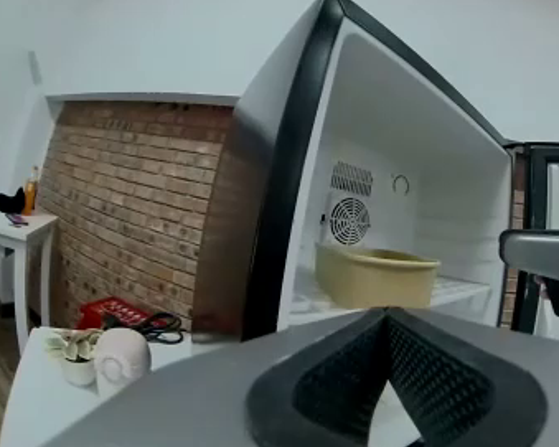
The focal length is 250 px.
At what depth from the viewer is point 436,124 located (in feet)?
0.84

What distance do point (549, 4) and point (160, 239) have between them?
7.062 ft

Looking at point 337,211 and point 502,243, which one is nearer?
point 502,243

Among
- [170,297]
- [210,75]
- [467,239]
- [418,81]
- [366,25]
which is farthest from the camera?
[170,297]

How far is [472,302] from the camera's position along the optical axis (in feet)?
1.04

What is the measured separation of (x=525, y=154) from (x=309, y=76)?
1.261 feet

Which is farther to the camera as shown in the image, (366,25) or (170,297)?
(170,297)

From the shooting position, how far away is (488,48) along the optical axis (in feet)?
1.84

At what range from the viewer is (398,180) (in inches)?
17.69

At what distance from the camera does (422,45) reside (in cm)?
65.4

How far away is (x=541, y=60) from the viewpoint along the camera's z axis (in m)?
0.47

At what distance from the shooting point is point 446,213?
0.40 m

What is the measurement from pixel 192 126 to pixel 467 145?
3.548ft

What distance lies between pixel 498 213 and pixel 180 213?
3.532 feet

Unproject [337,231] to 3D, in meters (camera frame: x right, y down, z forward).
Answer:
(0.090, 0.015, 0.398)

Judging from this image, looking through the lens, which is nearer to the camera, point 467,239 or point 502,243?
point 502,243

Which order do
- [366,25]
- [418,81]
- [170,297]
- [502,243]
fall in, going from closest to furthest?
[502,243] < [366,25] < [418,81] < [170,297]

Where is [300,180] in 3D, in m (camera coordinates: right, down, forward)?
(0.013, -0.027, 0.158)

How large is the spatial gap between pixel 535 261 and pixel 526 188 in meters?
0.27

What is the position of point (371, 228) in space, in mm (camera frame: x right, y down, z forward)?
(163, 12, 432)

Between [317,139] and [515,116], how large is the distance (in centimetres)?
91.5

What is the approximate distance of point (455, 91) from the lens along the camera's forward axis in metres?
0.21

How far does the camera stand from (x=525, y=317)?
250 mm
